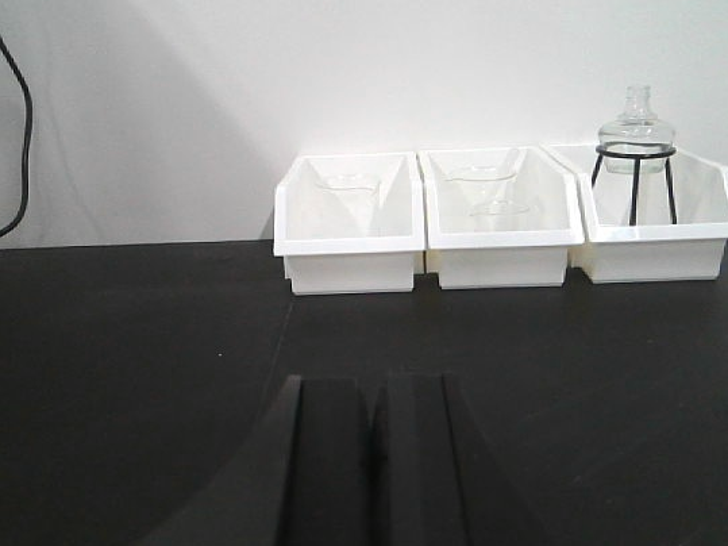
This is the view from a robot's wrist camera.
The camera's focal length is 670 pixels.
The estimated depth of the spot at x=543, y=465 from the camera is 16 inches.
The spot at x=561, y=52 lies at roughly 32 inches from the camera.
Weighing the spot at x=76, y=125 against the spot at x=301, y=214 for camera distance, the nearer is the spot at x=301, y=214.
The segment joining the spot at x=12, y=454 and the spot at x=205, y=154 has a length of 19 inches.
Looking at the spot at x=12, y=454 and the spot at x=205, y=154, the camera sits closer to the spot at x=12, y=454.
